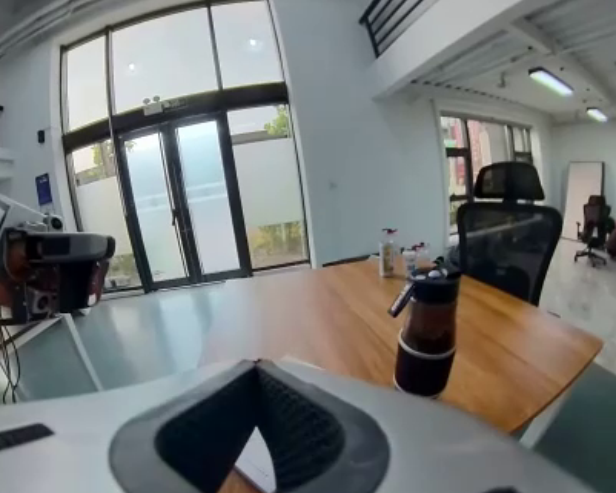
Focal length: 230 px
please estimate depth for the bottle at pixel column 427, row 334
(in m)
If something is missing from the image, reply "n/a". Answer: I'd estimate 0.3 meters.
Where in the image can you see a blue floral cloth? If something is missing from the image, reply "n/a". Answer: n/a
